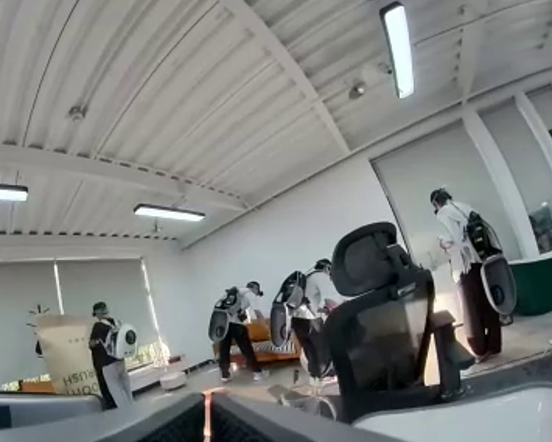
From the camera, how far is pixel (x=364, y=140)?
351 centimeters

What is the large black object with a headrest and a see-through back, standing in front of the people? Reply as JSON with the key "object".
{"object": "office chair"}

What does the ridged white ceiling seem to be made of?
It seems to be made of corrugated metal sheets.

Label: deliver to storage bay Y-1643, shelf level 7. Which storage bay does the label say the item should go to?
Storage bay Y-1643

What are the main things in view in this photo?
Four people wearing backpack-like gear, an office chair, window blinds, ceiling lights, and a large tan bag or sack with dark lettering are in view.

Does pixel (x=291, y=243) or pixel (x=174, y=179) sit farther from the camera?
pixel (x=291, y=243)

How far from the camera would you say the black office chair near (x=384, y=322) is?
66 centimeters

